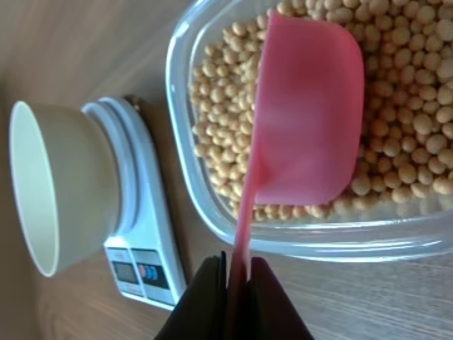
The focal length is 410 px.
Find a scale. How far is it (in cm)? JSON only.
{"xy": [138, 247], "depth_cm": 40.4}
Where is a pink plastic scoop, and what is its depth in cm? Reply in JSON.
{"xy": [309, 102], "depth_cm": 12.9}
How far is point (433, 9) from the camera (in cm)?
14.2
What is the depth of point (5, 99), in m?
1.03
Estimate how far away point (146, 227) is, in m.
0.38
